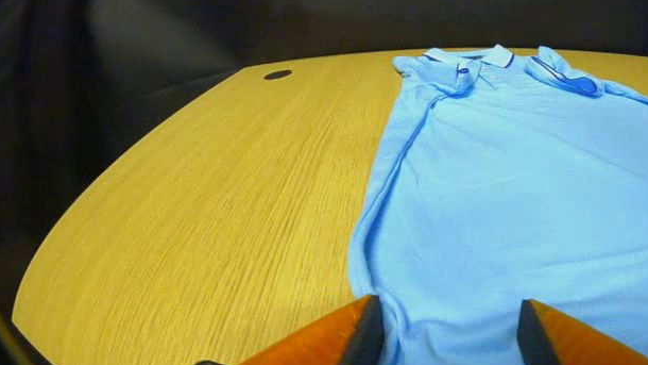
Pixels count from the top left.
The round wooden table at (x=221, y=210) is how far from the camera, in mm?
266 mm.
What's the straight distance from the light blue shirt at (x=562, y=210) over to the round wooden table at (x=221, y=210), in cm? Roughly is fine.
25 cm.
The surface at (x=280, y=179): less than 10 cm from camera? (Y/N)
N.
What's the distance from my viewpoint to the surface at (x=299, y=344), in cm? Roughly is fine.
11 cm.
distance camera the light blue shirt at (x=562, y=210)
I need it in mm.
174 mm.
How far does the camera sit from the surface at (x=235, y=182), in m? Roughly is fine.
0.30 m.
